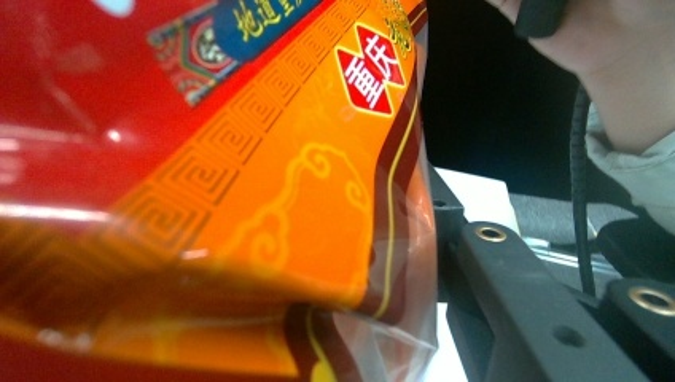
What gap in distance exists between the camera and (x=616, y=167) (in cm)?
23.6

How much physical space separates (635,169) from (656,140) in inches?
0.81

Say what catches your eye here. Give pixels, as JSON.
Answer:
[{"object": "bag", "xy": [239, 198]}]

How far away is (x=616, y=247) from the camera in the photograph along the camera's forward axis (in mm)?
342

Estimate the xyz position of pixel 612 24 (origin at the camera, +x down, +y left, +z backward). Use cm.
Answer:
(-9.4, -15.4, -19.3)

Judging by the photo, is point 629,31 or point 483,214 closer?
point 629,31

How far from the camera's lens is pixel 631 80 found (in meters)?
0.206

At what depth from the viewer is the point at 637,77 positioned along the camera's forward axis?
0.667 feet

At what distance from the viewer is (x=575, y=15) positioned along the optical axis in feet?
0.650

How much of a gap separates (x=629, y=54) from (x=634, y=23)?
19mm

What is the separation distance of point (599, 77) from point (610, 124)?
0.038 meters

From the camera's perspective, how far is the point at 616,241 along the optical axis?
348 mm

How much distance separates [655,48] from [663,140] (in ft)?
0.201

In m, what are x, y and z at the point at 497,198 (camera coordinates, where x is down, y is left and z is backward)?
(0.008, -0.189, -0.408)

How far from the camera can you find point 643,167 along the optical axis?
0.225 meters

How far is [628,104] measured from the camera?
8.49 inches
